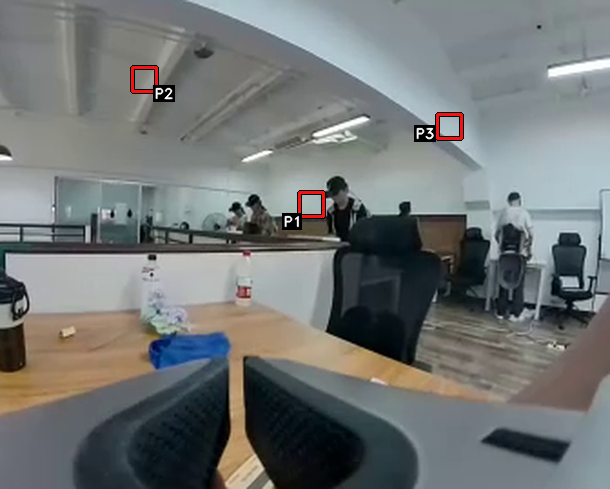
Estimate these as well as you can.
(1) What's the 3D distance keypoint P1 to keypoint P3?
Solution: approximately 9.9 ft
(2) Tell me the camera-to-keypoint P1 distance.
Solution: approximately 18.3 ft
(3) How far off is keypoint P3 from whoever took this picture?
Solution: approximately 10.1 ft
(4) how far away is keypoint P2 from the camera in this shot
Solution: approximately 11.1 ft
